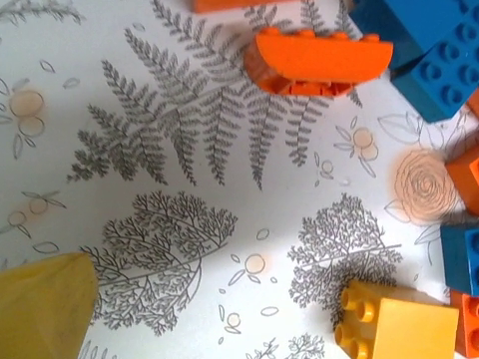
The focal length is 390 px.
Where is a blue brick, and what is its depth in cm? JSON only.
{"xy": [442, 80], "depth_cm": 19.5}
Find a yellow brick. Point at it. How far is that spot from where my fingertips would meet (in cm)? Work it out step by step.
Where the fingertips would meet: at (288, 268), depth ~ 9.4 cm
Yellow brick: at (393, 325), depth ~ 15.9 cm
Ahead = object depth - fingertip depth = 15.9 - 9.4 = 6.5 cm
Right of the fingertips ~ 4.5 cm
Down from the fingertips ~ 4.8 cm
Distance = sqrt(ahead**2 + right**2 + down**2) = sqrt(6.5**2 + 4.5**2 + 4.8**2) = 9.2 cm
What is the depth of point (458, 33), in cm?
19.9
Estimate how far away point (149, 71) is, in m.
0.179
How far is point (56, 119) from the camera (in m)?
0.166
